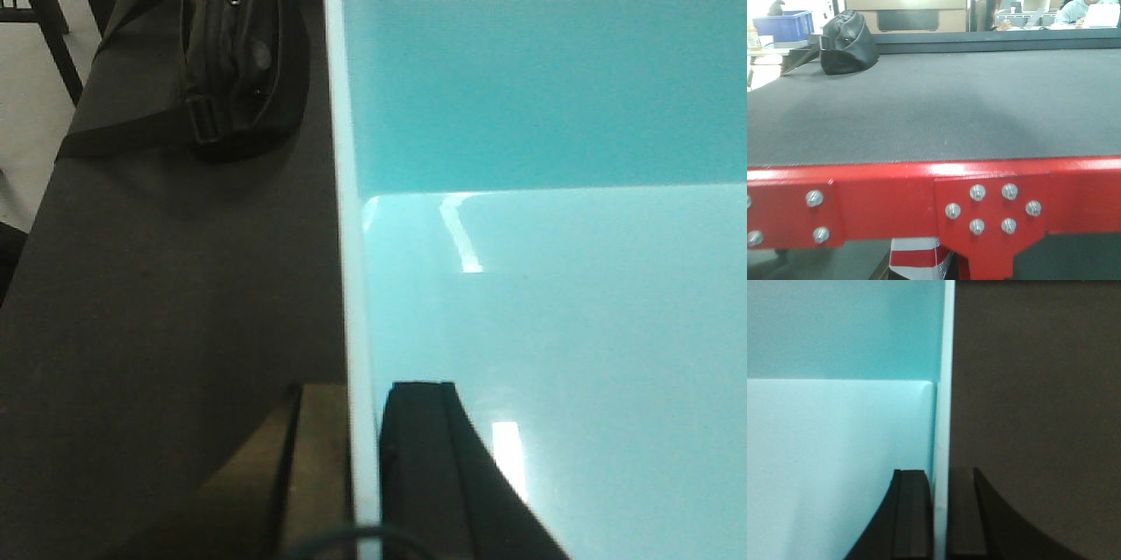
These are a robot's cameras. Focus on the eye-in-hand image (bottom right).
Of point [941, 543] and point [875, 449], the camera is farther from point [875, 449].
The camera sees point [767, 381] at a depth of 23.8 cm.
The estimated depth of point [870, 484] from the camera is 21.4 cm.
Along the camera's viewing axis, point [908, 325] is 20.8 cm out.
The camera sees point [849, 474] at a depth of 21.1 cm.
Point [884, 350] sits 23.8 cm from the camera.
